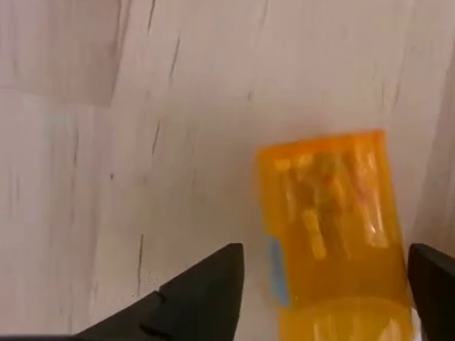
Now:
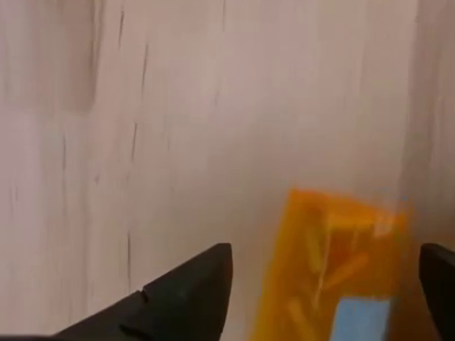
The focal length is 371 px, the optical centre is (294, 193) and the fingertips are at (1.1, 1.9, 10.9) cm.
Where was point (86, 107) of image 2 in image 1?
[105, 101]
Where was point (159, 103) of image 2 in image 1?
[187, 99]
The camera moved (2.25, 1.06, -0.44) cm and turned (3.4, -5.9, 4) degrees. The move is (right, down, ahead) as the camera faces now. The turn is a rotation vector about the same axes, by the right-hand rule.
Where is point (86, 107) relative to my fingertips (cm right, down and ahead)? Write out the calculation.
Match in image 1: (105, 101)
Lens distortion: small
Without the rotation = (105, 101) rotated by (-3.4, 5.9, -4) degrees = (148, 139)
Disparity in x = 148 - 86 = 62 px
Pixels from centre = 148 - 294 = -146 px
Depth = (focal length * move right - pixels from centre * move ahead) / disparity = (371 * 2.25 - (-146) * (-0.44)) / 62 = (834.75 - 64.24) / 62 = 770.51 / 62 = 12.4 cm
Right of the camera = (x - centre x) * depth / focal length = (86 - 294) * 12.4 / 371 = -7.0 cm
Down from the camera = (y - centre y) * depth / focal length = (107 - 193) * 12.4 / 371 = -2.9 cm
Offset = (right, down, depth) - fingertips = (-7.0, -2.9, 12.4) - (1.1, 1.9, 10.9) = (-8.1, -4.8, 1.5) cm
Would the fingertips close on that exact spot? no
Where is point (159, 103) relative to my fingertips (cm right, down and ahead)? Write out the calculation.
Match in image 1: (187, 99)
Lens distortion: small
Without the rotation = (187, 99) rotated by (-3.4, 5.9, -4) degrees = (223, 130)
Disparity in x = 223 - 159 = 64 px
Pixels from centre = 223 - 294 = -71 px
Depth = (focal length * move right - pixels from centre * move ahead) / disparity = (371 * 2.25 - (-71) * (-0.44)) / 64 = (834.75 - 31.24) / 64 = 803.51 / 64 = 12.6 cm
Right of the camera = (x - centre x) * depth / focal length = (159 - 294) * 12.6 / 371 = -4.6 cm
Down from the camera = (y - centre y) * depth / focal length = (103 - 193) * 12.6 / 371 = -3.1 cm
Offset = (right, down, depth) - fingertips = (-4.6, -3.1, 12.6) - (1.1, 1.9, 10.9) = (-5.7, -5.0, 1.7) cm
Would the fingertips close on that exact spot? no
